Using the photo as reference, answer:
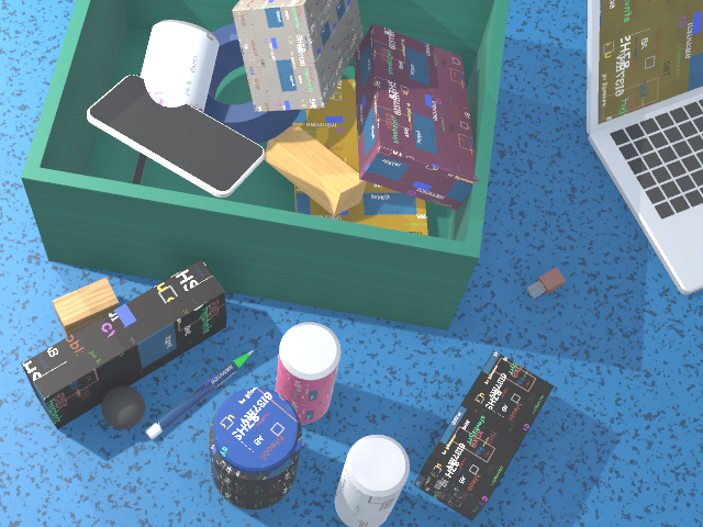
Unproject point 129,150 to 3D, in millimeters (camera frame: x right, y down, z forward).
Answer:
(-230, -116, 1243)

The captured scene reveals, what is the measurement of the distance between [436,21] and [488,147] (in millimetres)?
196

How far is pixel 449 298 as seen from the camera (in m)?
1.123

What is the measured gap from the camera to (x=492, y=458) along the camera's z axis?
1.063 metres

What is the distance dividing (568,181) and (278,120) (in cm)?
31.9

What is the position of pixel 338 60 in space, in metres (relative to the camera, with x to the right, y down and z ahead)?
(-0.012, -0.186, 1.105)

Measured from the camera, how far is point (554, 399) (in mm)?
1172

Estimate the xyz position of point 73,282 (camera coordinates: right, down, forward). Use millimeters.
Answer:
(-273, 19, 1179)

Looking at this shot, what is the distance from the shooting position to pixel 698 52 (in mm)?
1288

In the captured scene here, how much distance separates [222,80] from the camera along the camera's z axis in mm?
1289

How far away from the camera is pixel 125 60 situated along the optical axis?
128.8 cm

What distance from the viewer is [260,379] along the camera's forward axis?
115.4 cm

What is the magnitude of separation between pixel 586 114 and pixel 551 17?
13.2 cm

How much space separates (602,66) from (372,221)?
0.288m

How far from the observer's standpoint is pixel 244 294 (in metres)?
1.189

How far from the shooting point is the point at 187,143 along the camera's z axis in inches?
43.32

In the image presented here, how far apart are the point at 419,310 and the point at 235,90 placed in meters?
0.323
